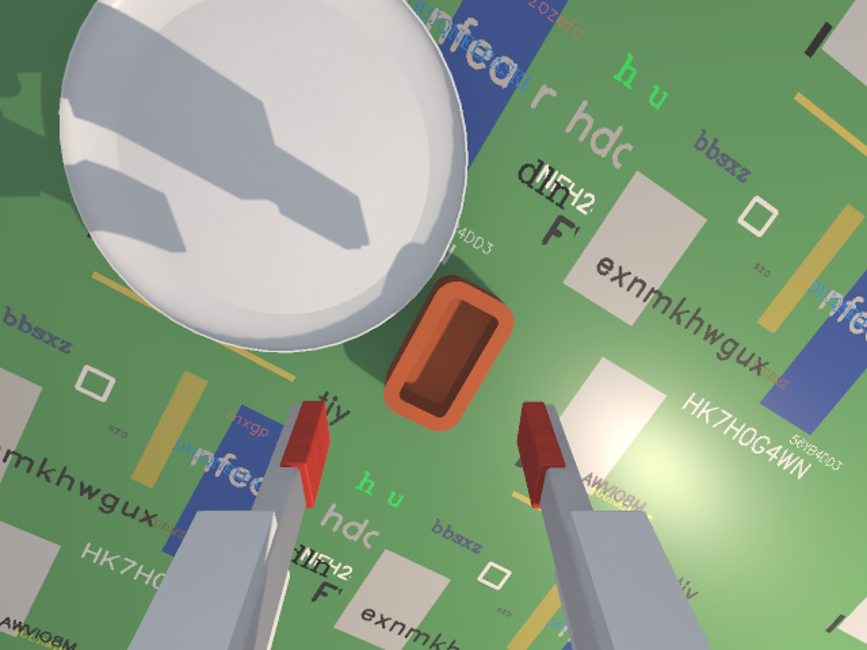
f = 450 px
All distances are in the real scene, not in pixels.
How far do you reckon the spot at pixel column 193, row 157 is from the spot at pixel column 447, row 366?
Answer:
16.8 cm
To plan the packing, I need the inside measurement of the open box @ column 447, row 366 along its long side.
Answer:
6.1 cm
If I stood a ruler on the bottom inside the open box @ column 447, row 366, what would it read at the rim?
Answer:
1.8 cm
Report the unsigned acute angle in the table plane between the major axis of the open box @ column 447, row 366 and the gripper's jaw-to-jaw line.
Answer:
62 degrees
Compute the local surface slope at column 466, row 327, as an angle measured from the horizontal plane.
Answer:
0 degrees
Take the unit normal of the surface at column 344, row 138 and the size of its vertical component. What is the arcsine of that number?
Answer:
90 degrees
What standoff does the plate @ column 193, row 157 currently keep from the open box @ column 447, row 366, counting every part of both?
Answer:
0.5 cm
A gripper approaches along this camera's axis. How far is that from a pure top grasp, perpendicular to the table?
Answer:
14 degrees
